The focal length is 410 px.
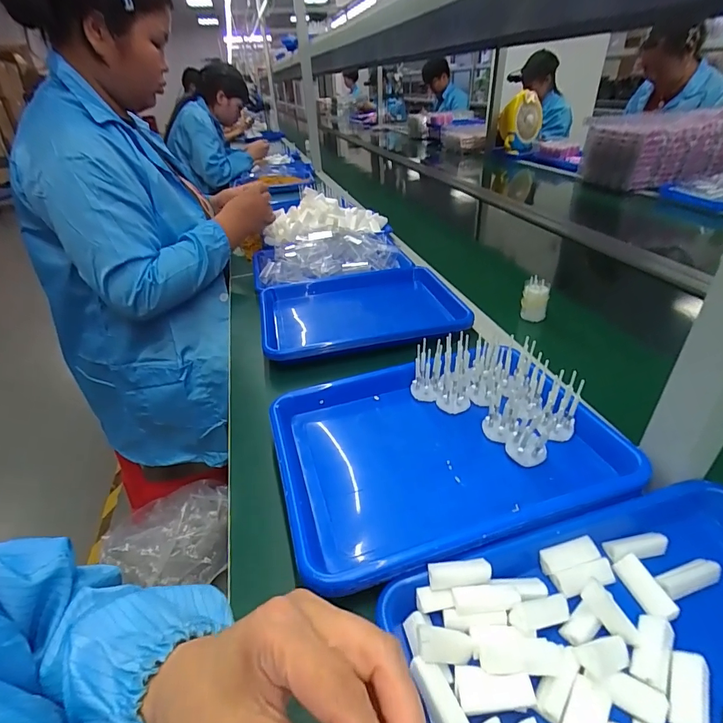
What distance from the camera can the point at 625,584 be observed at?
32.4 centimetres

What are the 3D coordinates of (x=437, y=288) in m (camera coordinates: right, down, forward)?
(0.138, -0.132, 0.750)

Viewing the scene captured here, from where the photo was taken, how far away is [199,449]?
1.030m

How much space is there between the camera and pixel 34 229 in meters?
0.789

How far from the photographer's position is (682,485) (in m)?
0.373

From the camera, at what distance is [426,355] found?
50.2 cm

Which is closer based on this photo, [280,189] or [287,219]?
[287,219]

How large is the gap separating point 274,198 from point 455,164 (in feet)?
4.654

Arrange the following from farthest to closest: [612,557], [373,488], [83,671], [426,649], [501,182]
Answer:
1. [501,182]
2. [373,488]
3. [612,557]
4. [426,649]
5. [83,671]

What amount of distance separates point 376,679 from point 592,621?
0.216 metres

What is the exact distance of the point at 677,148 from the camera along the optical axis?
1.321m

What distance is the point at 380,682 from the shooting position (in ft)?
0.545

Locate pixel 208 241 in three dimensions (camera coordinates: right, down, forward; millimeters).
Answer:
(-315, -247, 851)

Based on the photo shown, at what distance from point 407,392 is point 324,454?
0.135m

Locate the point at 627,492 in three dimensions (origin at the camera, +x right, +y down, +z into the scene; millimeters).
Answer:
(235, 116, 365)

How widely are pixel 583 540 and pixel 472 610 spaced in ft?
0.376

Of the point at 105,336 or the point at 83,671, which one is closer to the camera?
the point at 83,671

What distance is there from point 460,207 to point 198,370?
1848 mm

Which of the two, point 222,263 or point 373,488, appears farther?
point 222,263

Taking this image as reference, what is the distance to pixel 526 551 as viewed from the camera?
0.342 meters

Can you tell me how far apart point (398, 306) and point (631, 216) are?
1.119 m

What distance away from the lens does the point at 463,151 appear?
231.2 cm

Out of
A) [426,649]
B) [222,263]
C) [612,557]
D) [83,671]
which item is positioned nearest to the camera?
[83,671]
